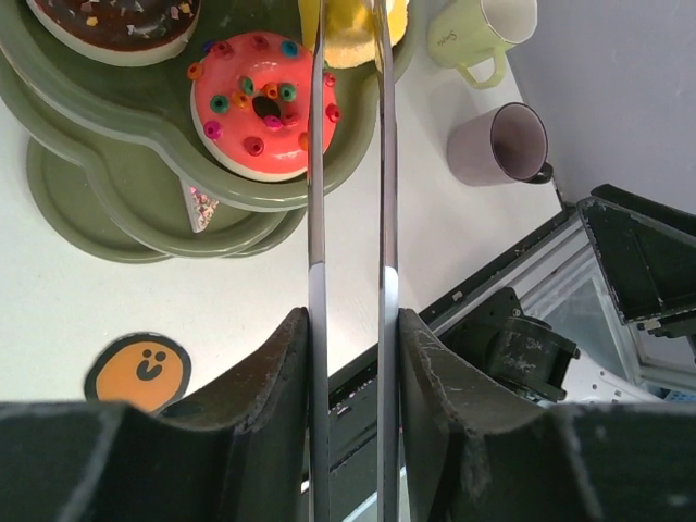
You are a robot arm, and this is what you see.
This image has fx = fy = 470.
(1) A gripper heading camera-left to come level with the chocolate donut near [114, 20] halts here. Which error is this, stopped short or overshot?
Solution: Stopped short.
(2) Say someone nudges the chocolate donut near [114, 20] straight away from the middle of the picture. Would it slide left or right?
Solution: Left.
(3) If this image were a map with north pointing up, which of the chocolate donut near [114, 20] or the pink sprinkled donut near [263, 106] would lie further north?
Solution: The chocolate donut.
